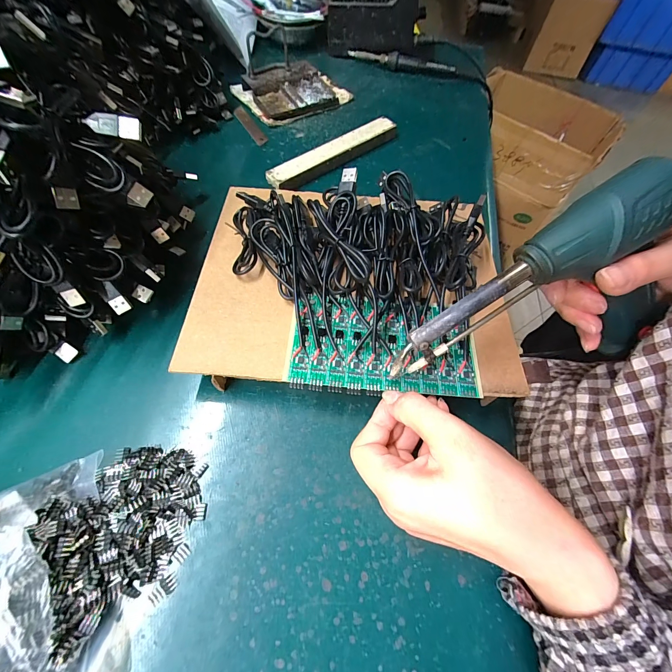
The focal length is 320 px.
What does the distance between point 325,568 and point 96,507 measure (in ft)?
0.485

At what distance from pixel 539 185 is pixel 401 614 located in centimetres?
122.0

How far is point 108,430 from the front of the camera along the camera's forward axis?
23.4 cm

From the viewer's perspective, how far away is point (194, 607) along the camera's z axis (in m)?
0.187

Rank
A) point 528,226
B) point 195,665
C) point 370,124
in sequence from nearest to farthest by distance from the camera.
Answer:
point 195,665 < point 370,124 < point 528,226

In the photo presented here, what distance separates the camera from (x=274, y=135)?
437 mm

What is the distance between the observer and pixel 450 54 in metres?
0.541

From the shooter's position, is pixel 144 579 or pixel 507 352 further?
pixel 507 352

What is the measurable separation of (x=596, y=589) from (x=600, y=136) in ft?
4.956

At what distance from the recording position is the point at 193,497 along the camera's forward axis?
21.3cm

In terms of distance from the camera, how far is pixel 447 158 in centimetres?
43.5

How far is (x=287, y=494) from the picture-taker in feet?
0.719

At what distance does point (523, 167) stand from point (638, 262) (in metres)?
1.073

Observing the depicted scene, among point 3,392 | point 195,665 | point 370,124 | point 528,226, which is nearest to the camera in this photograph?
point 195,665

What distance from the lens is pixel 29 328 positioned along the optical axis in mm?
242

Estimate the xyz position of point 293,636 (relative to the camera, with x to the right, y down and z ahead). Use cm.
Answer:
(-2.5, 17.3, 18.2)

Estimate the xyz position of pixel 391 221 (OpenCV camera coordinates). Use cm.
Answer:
(4.5, -9.3, 25.7)

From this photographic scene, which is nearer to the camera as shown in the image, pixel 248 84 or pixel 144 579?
pixel 144 579

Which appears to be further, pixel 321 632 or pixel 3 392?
pixel 3 392

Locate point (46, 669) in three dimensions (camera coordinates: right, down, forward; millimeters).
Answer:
(-145, 167, 158)

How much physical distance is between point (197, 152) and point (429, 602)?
0.510 m

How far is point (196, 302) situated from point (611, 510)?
34.7 cm

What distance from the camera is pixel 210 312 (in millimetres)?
251
